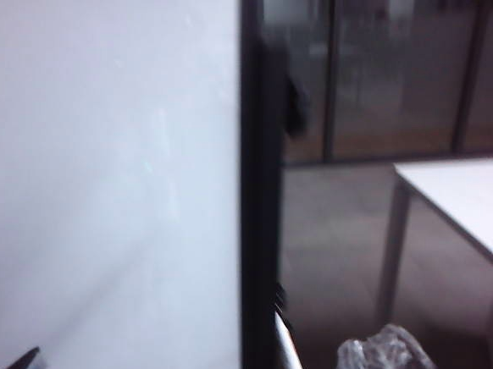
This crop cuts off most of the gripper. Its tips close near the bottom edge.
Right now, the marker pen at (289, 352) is 32 cm from the gripper tips.
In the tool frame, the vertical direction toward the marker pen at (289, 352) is down.
